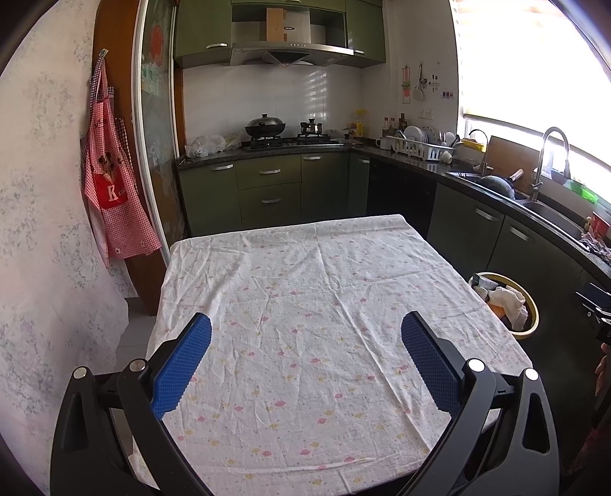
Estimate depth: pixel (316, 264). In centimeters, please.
About 47.0 centimeters from the camera.
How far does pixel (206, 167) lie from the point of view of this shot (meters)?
1.404 meters from the camera.
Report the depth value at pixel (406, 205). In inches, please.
Around 48.2 inches.
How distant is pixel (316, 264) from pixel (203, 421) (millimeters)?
349 millimeters or so.
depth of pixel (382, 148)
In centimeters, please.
Its depth is about 162.0 centimeters.
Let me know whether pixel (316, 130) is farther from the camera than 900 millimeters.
yes
